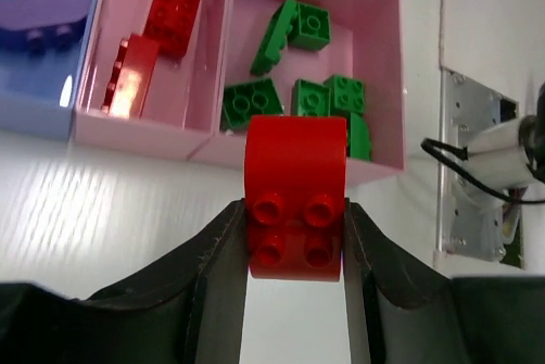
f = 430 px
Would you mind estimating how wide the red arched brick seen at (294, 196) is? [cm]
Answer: About 3.2 cm
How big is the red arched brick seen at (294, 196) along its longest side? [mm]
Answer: About 56 mm
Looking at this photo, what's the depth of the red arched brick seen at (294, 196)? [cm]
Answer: About 13.5 cm
